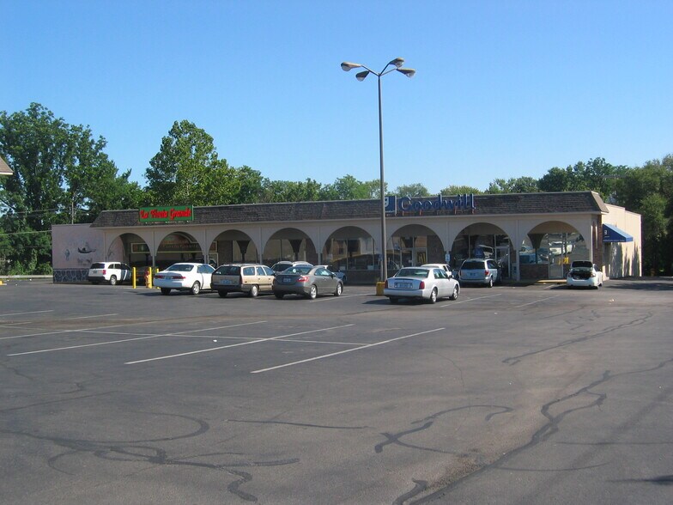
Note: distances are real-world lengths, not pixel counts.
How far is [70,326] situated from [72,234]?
115 ft

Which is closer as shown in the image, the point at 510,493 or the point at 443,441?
the point at 510,493

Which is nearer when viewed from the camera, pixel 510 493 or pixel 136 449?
pixel 510 493

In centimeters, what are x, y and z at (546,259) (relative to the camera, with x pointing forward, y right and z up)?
(4441, 1365, -47)

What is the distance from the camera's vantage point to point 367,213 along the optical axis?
43438 mm

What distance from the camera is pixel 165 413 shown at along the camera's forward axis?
8.48 m

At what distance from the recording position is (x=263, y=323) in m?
20.3

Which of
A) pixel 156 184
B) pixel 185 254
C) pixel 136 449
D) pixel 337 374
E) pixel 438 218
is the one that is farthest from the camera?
pixel 156 184

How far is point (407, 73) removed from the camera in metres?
28.5

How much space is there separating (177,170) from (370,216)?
103ft

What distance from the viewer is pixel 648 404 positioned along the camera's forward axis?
875 cm

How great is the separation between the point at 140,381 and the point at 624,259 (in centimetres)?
4747

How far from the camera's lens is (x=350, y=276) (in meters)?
46.5

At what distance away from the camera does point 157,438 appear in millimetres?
7309

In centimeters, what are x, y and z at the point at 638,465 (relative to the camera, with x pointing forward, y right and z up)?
(627, 277, -196)

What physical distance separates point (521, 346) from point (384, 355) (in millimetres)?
3149

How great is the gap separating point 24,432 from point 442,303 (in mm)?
21702

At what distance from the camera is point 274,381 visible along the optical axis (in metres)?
10.6

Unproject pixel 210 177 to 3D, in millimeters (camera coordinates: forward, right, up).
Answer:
(69375, -12780, 7633)

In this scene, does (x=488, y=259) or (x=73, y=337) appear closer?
(x=73, y=337)

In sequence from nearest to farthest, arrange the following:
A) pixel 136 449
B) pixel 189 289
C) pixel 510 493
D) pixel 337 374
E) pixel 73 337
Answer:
pixel 510 493
pixel 136 449
pixel 337 374
pixel 73 337
pixel 189 289

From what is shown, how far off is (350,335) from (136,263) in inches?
1525

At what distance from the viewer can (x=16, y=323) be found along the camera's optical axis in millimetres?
20766
